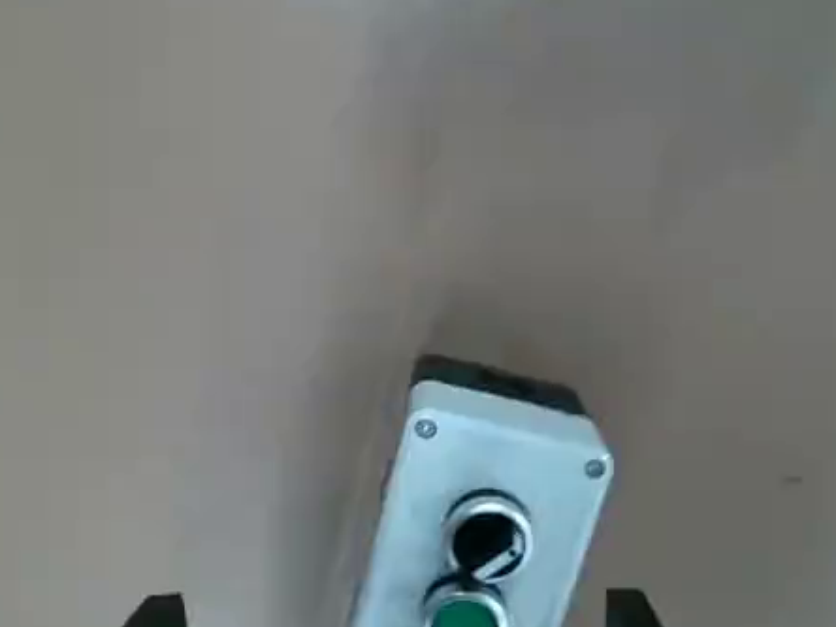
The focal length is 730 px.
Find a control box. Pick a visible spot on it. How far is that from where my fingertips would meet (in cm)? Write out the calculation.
Where the fingertips would meet: at (403, 597), depth ≈ 15.6 cm
Control box: at (501, 469), depth ≈ 23.8 cm
Ahead = object depth − fingertip depth = 23.8 − 15.6 = 8.2 cm
Right of the fingertips ≈ 2.8 cm
Down from the fingertips ≈ -1.3 cm
Distance = √(ahead² + right² + down²) = √(8.2² + 2.8² + (-1.3)²) = 8.8 cm
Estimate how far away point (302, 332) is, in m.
0.295
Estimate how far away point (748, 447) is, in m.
0.307
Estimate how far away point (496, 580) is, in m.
0.233
